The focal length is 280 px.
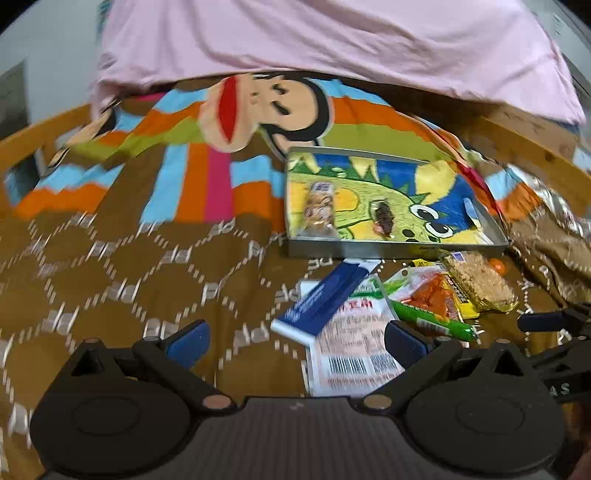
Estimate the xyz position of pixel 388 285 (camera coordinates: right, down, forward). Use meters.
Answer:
(0.109, 0.035, 0.317)

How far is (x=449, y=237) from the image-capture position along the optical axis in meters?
0.391

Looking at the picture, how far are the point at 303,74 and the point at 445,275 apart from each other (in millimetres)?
581

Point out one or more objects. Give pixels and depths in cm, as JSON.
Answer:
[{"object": "pink sheet", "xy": [332, 41], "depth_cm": 53.9}, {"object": "brown patterned bedspread", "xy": [122, 281], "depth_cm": 24.1}]

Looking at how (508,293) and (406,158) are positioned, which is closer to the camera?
(508,293)

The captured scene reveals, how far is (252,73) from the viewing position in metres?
0.562

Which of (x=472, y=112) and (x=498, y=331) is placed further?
(x=472, y=112)

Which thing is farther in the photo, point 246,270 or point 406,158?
point 406,158

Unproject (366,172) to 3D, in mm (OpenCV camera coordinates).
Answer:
(135, -164, 507)

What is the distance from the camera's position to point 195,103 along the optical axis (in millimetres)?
507

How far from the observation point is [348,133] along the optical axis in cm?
53.2

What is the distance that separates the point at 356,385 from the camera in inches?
7.67

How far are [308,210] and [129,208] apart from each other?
0.809 ft

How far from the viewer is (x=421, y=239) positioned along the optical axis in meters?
0.386

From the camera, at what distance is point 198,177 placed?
1.326ft

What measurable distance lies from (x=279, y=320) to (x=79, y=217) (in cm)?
29.0

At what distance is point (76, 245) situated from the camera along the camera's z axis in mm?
241

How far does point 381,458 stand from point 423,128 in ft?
2.427
